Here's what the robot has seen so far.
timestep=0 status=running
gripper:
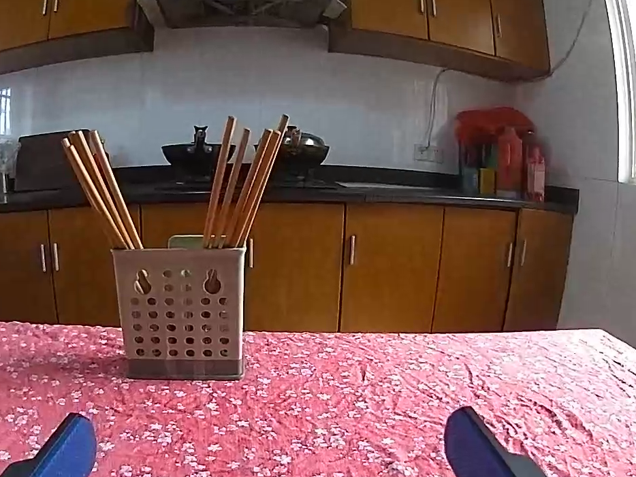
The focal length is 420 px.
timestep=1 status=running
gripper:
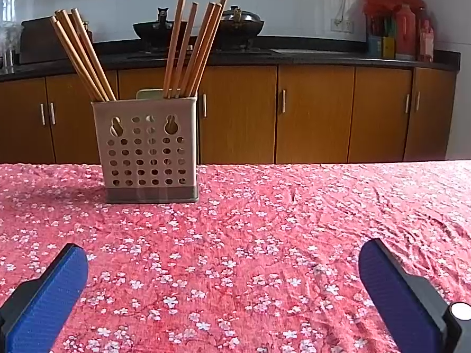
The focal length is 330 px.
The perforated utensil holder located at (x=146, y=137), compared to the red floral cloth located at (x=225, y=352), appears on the left side in the image.
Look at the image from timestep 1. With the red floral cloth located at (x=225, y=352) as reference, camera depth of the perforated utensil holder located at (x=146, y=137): farther.
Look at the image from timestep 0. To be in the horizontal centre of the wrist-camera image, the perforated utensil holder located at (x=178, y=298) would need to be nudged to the right.
